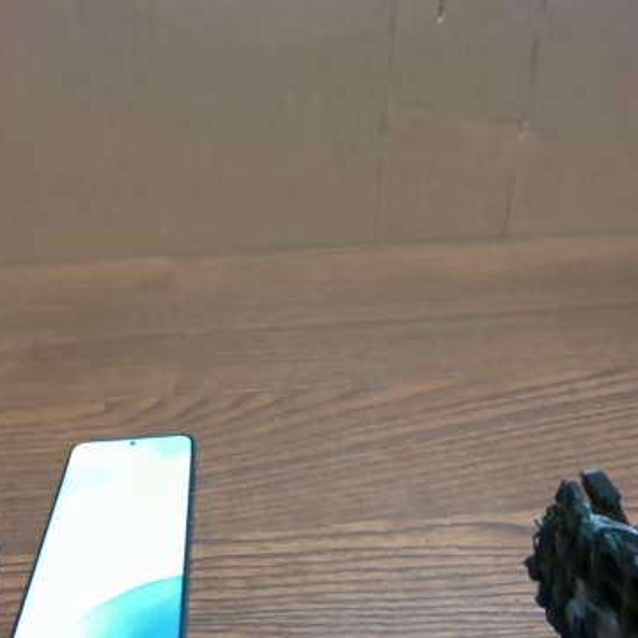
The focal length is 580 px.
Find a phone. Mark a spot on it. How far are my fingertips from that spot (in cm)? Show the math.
Where the fingertips would meet: at (270, 524), depth ≈ 9.5 cm
Phone: at (107, 591), depth ≈ 26.9 cm
Forward = object depth - fingertip depth = 26.9 - 9.5 = 17.4 cm
Right of the fingertips ≈ -7.9 cm
Down from the fingertips ≈ 9.4 cm
Distance = √(forward² + right² + down²) = √(17.4² + (-7.9)² + 9.4²) = 21.3 cm
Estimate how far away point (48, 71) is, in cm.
53.3
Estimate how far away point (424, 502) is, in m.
0.319
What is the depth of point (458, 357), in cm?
44.3
